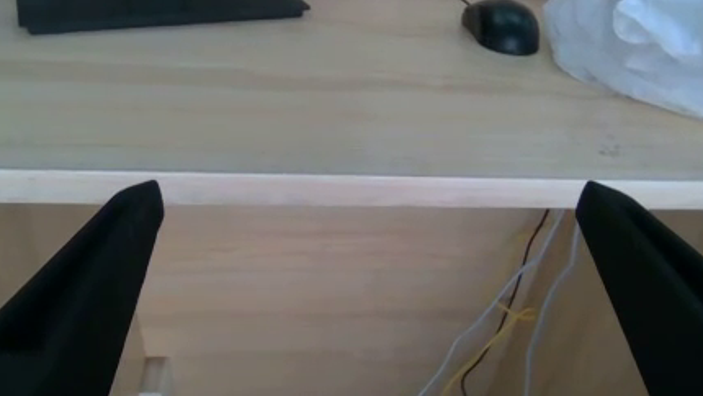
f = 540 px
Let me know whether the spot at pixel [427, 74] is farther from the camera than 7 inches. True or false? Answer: True
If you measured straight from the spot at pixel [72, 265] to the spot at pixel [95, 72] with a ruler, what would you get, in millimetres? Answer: 297 millimetres
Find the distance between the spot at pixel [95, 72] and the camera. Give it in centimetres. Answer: 35 centimetres
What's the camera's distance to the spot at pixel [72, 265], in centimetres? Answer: 9 centimetres
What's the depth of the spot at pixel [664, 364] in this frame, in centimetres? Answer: 10 centimetres
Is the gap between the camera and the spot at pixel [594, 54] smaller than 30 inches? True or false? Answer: True
